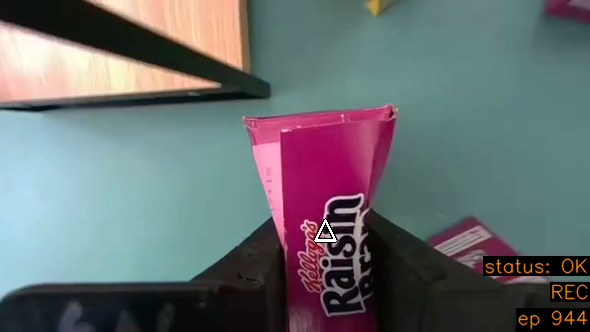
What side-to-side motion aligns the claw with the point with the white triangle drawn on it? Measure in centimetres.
That's 0.3 cm to the left.
